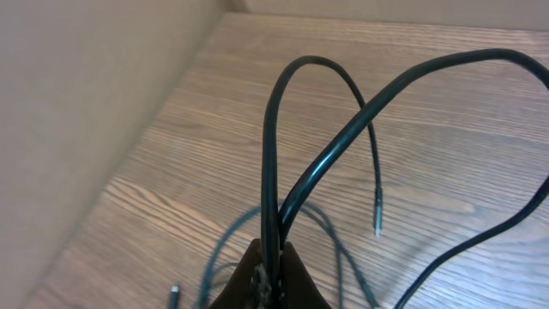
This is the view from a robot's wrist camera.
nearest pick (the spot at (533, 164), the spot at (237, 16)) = The spot at (533, 164).
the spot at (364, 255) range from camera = 294 millimeters.
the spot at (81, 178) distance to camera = 420 millimeters.
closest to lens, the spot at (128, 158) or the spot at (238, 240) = The spot at (238, 240).
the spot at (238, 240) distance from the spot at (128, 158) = 253 millimeters.
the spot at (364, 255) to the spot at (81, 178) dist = 416 millimeters.
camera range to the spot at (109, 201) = 427 millimeters.
